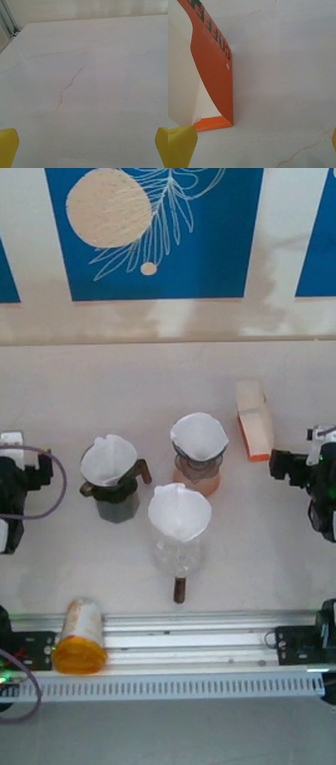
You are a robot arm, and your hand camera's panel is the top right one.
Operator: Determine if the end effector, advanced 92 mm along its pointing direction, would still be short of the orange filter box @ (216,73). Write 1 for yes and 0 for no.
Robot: 0
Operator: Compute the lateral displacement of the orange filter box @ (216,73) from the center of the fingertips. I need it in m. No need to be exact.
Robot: About 0.05 m to the left.
